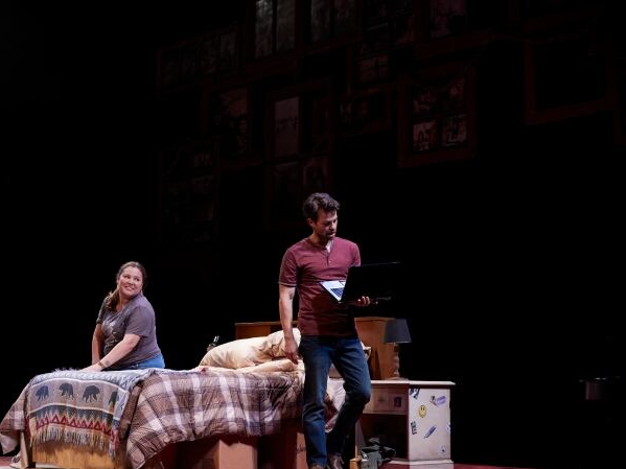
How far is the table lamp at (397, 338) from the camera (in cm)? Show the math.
Edges: (397, 318), (397, 379)
True size ≈ 36.3 cm
Apparent size = 379 - 318 = 61 px
Focal length ≈ 1000 px
Distance = focal length * true size / apparent size = 1000 * 36.3 / 61 = 595.1 cm
